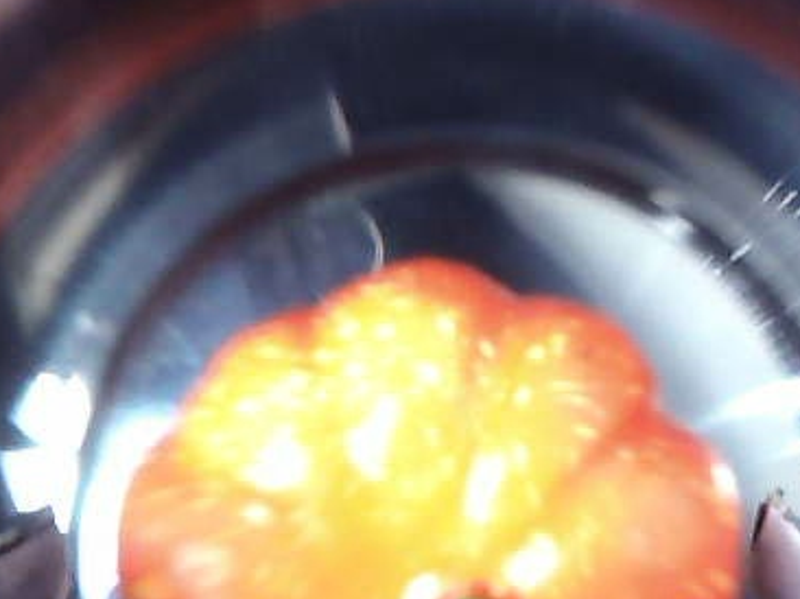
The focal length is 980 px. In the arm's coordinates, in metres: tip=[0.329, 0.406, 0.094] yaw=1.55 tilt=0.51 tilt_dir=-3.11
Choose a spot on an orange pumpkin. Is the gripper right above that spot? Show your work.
Orange pumpkin: pixel (350, 471)
Where the gripper would land: (412, 528)
Gap right in the picture ~ -0.006 m
Gap up in the picture ~ 0.008 m
Picture right, in the arm's axes = (cos(yaw), sin(yaw)) = (cos(1.55), sin(1.55)) = (0.021, 1.000)
Picture up, in the arm's axes = (-sin(yaw), cos(yaw)) = (-1.000, 0.021)
Move = gap right * picture right + gap up * picture up = -0.006 * (0.021, 1.000) + 0.008 * (-1.000, 0.021) = (-0.008, -0.006) m
Goal = tip + move = (0.329, 0.406) + (-0.008, -0.006) = (0.321, 0.400) m
Distance to move = sqrt((-0.008)**2 + (-0.006)**2) = 0.010 m
Lined up (within 0.02 m)? 0.010 < 0.02, so yes
